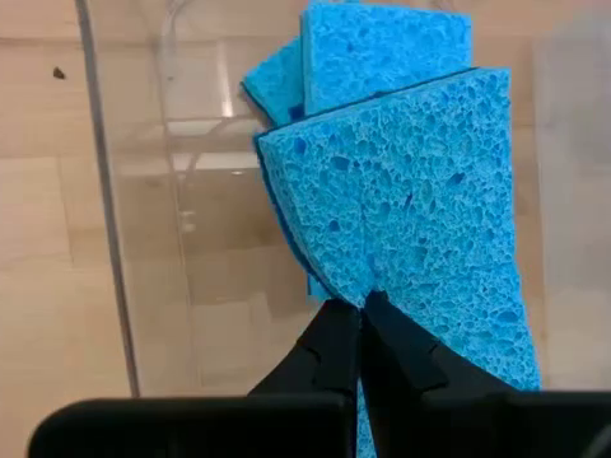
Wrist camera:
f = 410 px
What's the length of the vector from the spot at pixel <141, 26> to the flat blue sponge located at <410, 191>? approximately 5.7 inches
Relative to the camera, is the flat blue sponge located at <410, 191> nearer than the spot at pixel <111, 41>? yes
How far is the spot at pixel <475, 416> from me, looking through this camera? approximately 1.6 inches
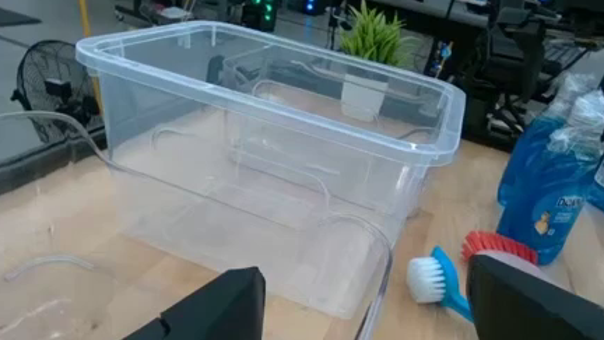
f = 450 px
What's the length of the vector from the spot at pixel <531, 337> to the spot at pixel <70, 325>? approximately 11.6 inches
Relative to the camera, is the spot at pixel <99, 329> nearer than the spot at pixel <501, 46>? yes
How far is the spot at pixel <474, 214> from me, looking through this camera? approximately 20.1 inches
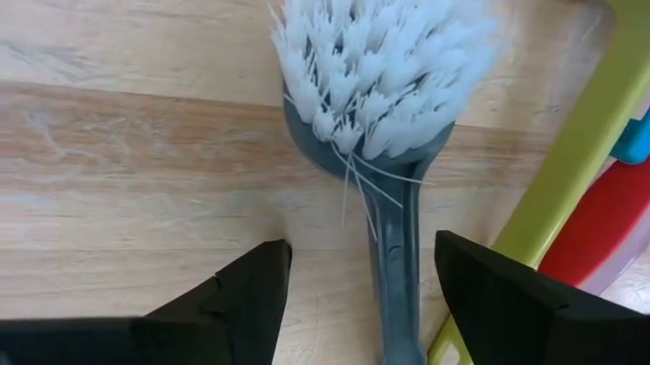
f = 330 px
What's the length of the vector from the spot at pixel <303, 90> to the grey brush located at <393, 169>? approximately 1.3 inches
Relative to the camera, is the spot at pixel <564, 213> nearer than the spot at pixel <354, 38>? no
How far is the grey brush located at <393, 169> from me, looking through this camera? approximately 3.6 inches
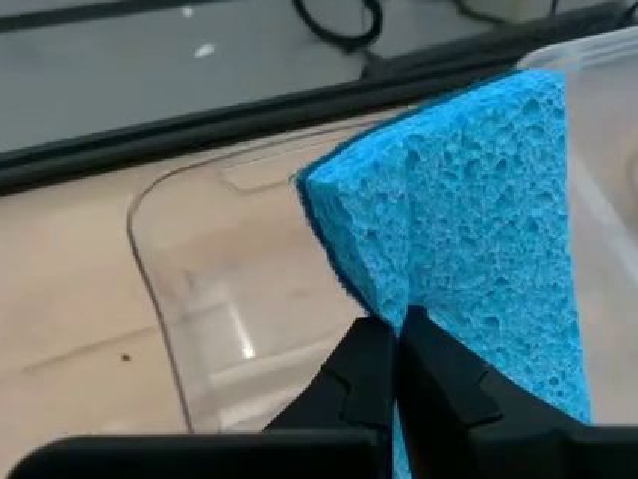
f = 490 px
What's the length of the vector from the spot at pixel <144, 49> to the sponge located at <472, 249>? approximately 57.0 inches
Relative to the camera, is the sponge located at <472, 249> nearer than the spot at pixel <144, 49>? yes
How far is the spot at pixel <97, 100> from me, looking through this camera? approximately 49.8 inches
